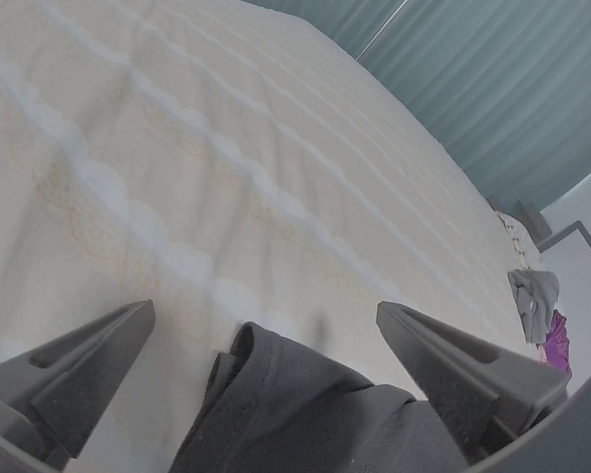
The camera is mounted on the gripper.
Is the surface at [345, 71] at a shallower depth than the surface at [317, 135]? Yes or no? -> No
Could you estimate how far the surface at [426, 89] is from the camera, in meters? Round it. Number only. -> 1.14
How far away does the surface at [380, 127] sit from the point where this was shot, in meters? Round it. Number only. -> 0.42
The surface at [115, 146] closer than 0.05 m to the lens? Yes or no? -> No
